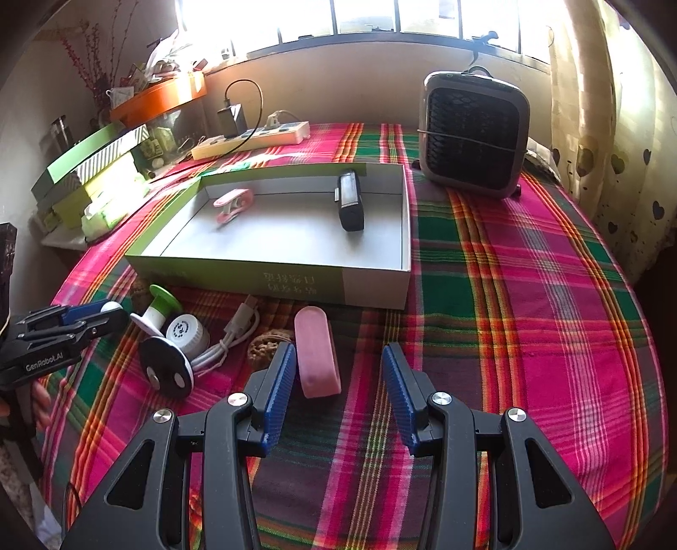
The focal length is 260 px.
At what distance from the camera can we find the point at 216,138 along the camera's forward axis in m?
0.477

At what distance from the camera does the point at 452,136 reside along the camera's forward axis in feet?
0.690

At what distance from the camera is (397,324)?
15.7 centimetres

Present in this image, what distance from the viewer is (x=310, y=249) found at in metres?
0.209

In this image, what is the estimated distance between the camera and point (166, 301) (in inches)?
6.30

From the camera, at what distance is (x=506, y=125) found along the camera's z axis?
0.567 feet

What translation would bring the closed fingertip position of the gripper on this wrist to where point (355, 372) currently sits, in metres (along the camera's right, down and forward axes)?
(0.009, 0.013, 0.010)

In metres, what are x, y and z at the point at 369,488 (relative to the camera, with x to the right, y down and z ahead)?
(0.016, 0.098, 0.096)

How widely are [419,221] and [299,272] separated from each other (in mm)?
131

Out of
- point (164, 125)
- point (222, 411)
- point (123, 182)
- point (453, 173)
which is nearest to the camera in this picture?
point (222, 411)

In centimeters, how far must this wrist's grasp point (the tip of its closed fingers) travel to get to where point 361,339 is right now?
2.7

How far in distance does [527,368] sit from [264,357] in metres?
0.155

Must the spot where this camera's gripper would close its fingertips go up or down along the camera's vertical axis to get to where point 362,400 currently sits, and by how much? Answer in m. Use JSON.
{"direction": "down", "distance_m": 0.025}

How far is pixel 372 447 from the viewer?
110 millimetres

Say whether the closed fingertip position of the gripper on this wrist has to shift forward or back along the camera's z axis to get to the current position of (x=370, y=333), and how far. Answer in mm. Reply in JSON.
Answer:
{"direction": "forward", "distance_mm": 26}

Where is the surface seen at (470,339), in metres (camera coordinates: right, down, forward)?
(0.083, 0.035, 0.143)

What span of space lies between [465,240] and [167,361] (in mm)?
237

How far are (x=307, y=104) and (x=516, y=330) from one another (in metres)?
0.628

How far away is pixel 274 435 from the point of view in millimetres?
70

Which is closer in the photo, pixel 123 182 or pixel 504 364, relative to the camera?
pixel 504 364

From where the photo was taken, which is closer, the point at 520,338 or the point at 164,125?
the point at 520,338

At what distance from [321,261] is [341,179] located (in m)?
0.089

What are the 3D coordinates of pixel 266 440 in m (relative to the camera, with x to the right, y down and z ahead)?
(-0.020, 0.045, 0.063)

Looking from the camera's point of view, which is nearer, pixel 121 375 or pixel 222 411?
pixel 222 411

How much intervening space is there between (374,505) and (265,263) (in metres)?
0.146

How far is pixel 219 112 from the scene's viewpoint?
0.398 metres

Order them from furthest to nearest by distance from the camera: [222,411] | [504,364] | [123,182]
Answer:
1. [123,182]
2. [504,364]
3. [222,411]
